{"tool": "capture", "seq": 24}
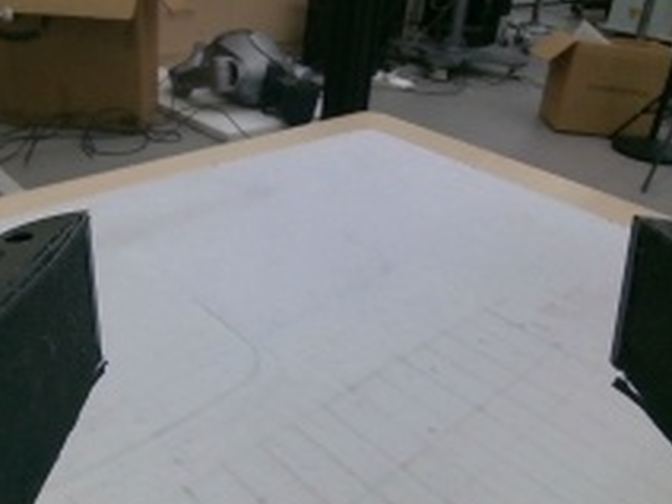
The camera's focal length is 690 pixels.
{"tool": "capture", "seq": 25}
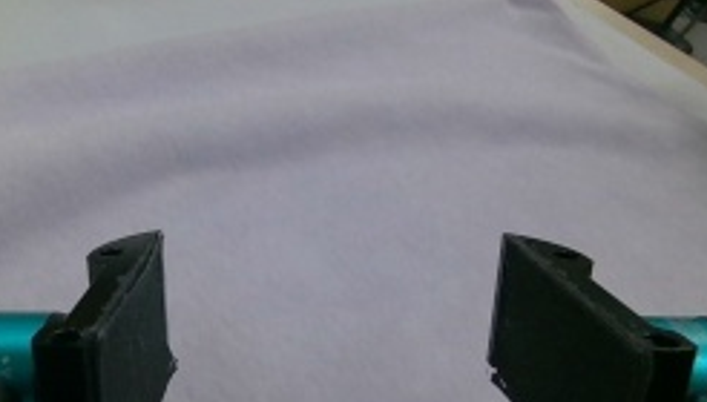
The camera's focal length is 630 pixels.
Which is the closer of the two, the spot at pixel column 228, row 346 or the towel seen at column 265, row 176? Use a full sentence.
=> Depth-wise, of the spot at pixel column 228, row 346 and the towel seen at column 265, row 176, the nearer is the spot at pixel column 228, row 346.
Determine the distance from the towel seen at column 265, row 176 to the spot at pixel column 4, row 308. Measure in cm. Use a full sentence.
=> The real-world distance between the towel seen at column 265, row 176 and the spot at pixel column 4, row 308 is approximately 9.5cm.
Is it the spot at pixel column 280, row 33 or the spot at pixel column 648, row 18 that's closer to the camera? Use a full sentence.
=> Between the spot at pixel column 648, row 18 and the spot at pixel column 280, row 33, the nearer to the camera turns out to be the spot at pixel column 280, row 33.
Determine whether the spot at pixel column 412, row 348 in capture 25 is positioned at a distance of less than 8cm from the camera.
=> no
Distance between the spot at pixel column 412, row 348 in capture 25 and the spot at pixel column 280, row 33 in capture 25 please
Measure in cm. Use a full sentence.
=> Taking depth into account, the spot at pixel column 412, row 348 in capture 25 and the spot at pixel column 280, row 33 in capture 25 are 17.1cm apart.
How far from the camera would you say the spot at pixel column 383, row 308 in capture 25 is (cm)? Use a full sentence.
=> The camera is separated from the spot at pixel column 383, row 308 in capture 25 by 18.5cm.
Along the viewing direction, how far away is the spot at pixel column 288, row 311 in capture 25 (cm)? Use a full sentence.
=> The spot at pixel column 288, row 311 in capture 25 sits 17.1cm from the camera.
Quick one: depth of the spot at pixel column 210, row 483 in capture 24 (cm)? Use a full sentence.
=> The spot at pixel column 210, row 483 in capture 24 has a depth from the camera of 28.1cm.
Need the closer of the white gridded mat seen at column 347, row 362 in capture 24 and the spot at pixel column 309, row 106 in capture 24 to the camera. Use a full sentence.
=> Between the white gridded mat seen at column 347, row 362 in capture 24 and the spot at pixel column 309, row 106 in capture 24, the one that comes first in depth is the white gridded mat seen at column 347, row 362 in capture 24.
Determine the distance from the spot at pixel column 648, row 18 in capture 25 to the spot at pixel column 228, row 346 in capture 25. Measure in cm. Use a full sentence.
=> The estimated distance from the spot at pixel column 228, row 346 in capture 25 to the spot at pixel column 648, row 18 in capture 25 is 290.7cm.
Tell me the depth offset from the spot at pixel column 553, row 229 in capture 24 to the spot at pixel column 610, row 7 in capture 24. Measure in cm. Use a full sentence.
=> Depth-wise, the spot at pixel column 610, row 7 in capture 24 exceeds the spot at pixel column 553, row 229 in capture 24 by 342.5cm.
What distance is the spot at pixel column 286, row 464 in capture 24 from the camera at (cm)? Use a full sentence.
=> The depth of the spot at pixel column 286, row 464 in capture 24 is 29.5cm.
